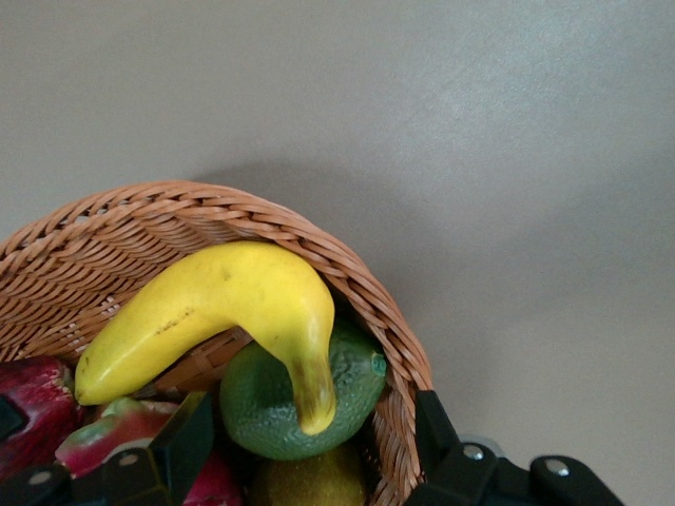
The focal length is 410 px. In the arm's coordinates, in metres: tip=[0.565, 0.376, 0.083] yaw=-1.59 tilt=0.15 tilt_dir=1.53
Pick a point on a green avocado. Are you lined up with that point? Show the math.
Green avocado: at (264, 407)
Spot straight below the gripper: (313, 403)
Offset right in the image ≈ -0.021 m
Offset up in the image ≈ -0.004 m
Image right, in the arm's axes = (cos(yaw), sin(yaw)) = (cos(-1.59), sin(-1.59)) = (-0.019, -1.000)
Image up, in the arm's axes = (-sin(yaw), cos(yaw)) = (1.000, -0.019)
Move = offset right × image right + offset up × image up = -0.021 × (-0.019, -1.000) + (-0.004) × (1.000, -0.019) = (-0.004, 0.021) m
Target = tip + move = (0.565, 0.376) + (-0.004, 0.021) = (0.561, 0.397) m
Length of the move = √((-0.004)² + 0.021²) = 0.021 m
Lined up (within 0.02 m)? 0.021 ≥ 0.02, so no
